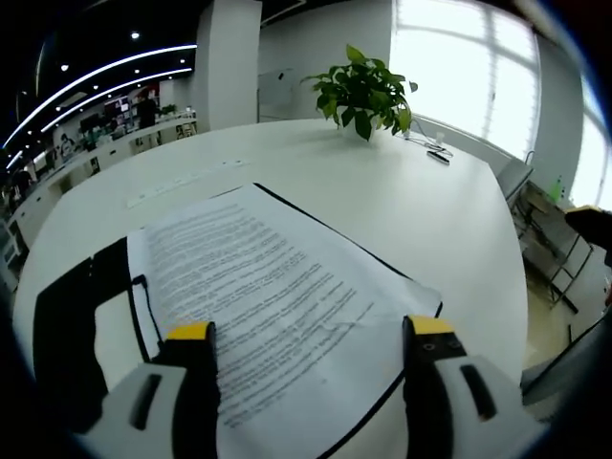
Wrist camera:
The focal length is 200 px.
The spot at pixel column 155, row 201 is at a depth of 11 inches.
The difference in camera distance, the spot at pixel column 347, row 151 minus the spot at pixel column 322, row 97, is -3 inches.
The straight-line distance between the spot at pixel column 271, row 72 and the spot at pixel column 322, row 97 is 113 inches.
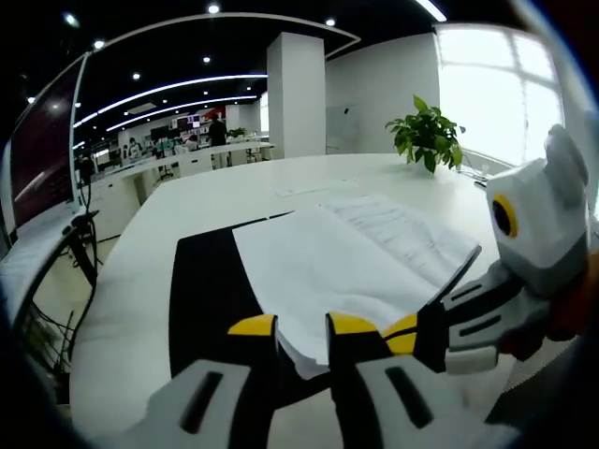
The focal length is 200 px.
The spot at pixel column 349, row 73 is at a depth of 109 inches.
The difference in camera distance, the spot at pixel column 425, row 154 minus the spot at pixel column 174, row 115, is -166 inches.
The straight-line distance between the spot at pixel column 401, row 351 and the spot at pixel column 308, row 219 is 12 inches.
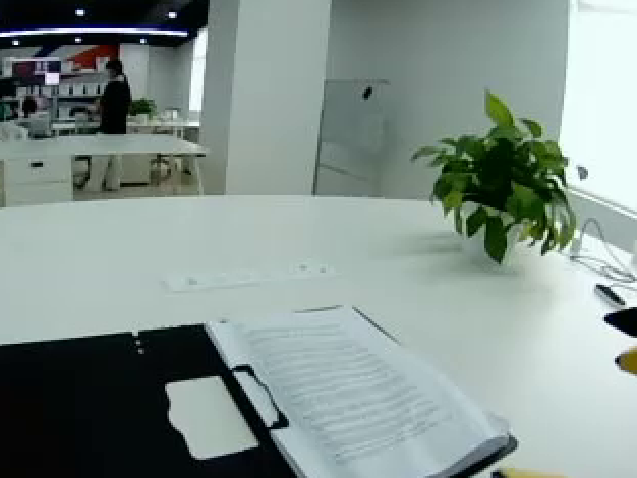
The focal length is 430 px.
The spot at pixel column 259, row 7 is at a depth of 104 inches.
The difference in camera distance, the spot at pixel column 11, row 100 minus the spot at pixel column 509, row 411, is 135 inches.
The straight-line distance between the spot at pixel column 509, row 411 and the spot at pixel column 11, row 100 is 211 inches.
